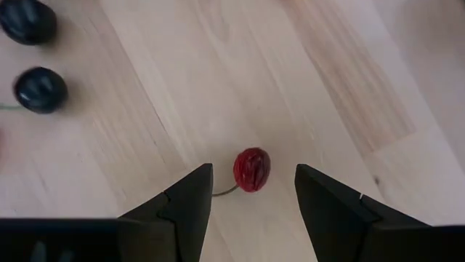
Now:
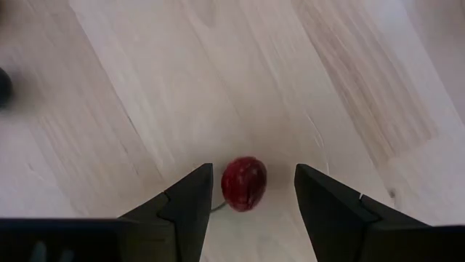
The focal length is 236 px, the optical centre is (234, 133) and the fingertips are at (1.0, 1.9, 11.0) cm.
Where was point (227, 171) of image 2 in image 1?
[237, 159]
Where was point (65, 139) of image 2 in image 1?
[106, 133]
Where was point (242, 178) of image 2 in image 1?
[250, 164]
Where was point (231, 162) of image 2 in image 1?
[241, 152]
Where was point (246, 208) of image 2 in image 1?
[254, 188]
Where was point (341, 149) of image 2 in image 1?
[333, 143]
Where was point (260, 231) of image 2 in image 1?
[266, 210]
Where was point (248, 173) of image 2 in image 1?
[255, 161]
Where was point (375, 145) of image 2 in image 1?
[361, 139]
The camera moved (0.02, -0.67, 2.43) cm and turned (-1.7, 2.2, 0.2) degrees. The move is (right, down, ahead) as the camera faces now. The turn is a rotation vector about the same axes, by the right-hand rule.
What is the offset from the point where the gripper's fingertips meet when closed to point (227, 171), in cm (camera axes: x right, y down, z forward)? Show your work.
Same point in image 1: (237, 159)
Lens distortion: small
With the camera's turn undone = (237, 159) rotated by (1.7, -2.2, -0.2) degrees = (228, 152)
Parallax in y = 152 - 171 = -19 px
Pixels from centre = 152 - 133 = 19 px
Depth = (focal length × move down - pixels from centre × move ahead) / parallax = (236 × (-0.67) - 19 × 2.43) / (-19) = (-158.12 - 46.17) / (-19) = -204.29 / (-19) = 10.8 cm
Right of the camera = (x - centre x) × depth / focal length = (227 - 234) × 10.8 / 236 = -0.3 cm
Down from the camera = (y - centre y) × depth / focal length = (171 - 133) × 10.8 / 236 = 1.7 cm
From the fingertips = (right, down, depth) - fingertips = (-0.3, 1.7, 10.8) - (1.0, 1.9, 11.0) = (-1.3, -0.2, -0.2) cm
If I closed now, would that point be between the fingertips? yes
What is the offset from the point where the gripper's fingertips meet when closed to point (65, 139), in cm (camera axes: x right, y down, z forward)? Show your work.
Same point in image 1: (106, 133)
Lens distortion: small
With the camera's turn undone = (106, 133) rotated by (1.7, -2.2, -0.2) degrees = (94, 126)
Parallax in x = 94 - 65 = 29 px
Pixels from centre = 94 - 234 = -140 px
Depth = (focal length × move right - pixels from centre × move ahead) / parallax = (236 × 0.02 - (-140) × 2.43) / 29 = (4.72 - (-340.2)) / 29 = 344.92 / 29 = 11.9 cm
Right of the camera = (x - centre x) × depth / focal length = (65 - 234) × 11.9 / 236 = -8.5 cm
Down from the camera = (y - centre y) × depth / focal length = (139 - 133) × 11.9 / 236 = 0.3 cm
From the fingertips = (right, down, depth) - fingertips = (-8.5, 0.3, 11.9) - (1.0, 1.9, 11.0) = (-9.5, -1.6, 0.9) cm
If I closed now, would that point be between the fingertips? no
